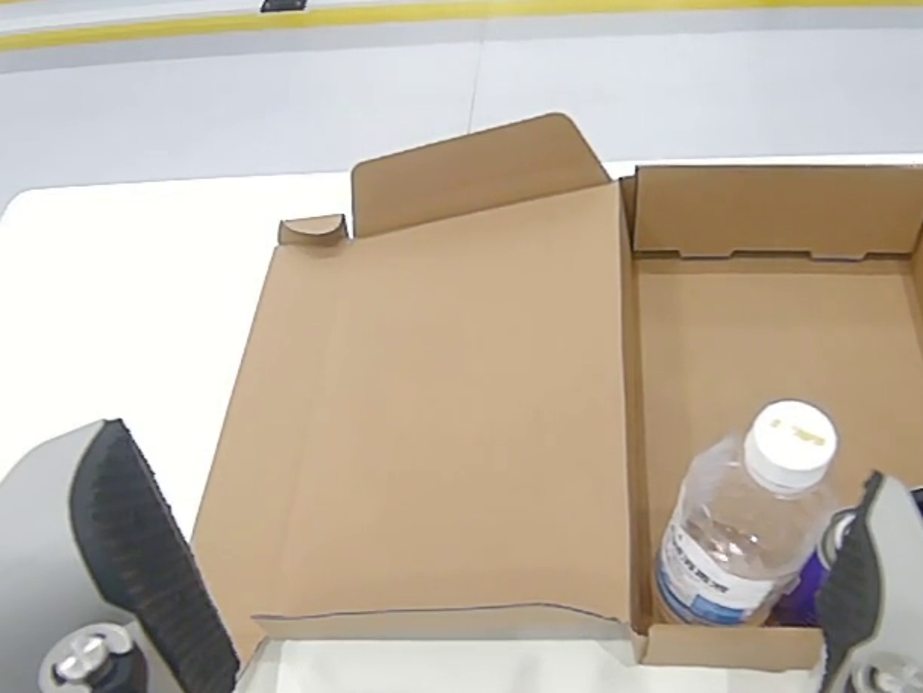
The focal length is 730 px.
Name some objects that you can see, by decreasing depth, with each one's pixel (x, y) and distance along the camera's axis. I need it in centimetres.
1. purple can: [796, 607], 37.6 cm
2. clear plastic bottle: [752, 508], 28.7 cm

